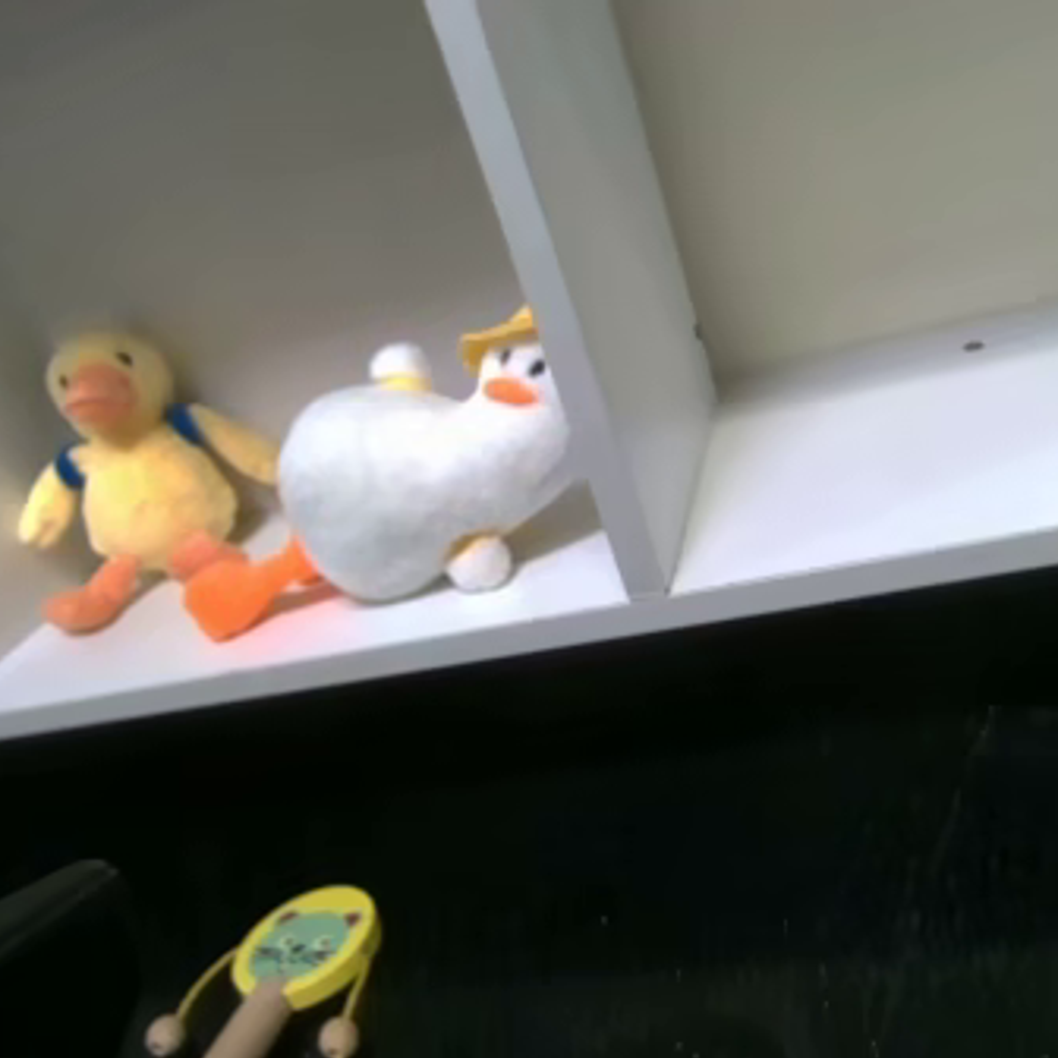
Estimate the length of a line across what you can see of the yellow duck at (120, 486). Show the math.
Actual size ~ 8.6 cm
Edges: (41, 473), (233, 506)
Size in pixels = sqrt((233 - 41)**2 + (506 - 473)**2) = 195 px
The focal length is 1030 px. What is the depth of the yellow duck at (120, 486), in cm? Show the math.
Depth = focal length * actual size / size in pixels = 1030 * 8.6 / 195 = 45.4 cm
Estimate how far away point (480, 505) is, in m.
0.345
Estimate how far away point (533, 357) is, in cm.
34.6
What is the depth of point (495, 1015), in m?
0.314
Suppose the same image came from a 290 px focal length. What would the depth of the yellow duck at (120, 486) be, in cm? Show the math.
Depth = focal length * actual size / size in pixels = 290 * 8.6 / 195 = 12.8 cm
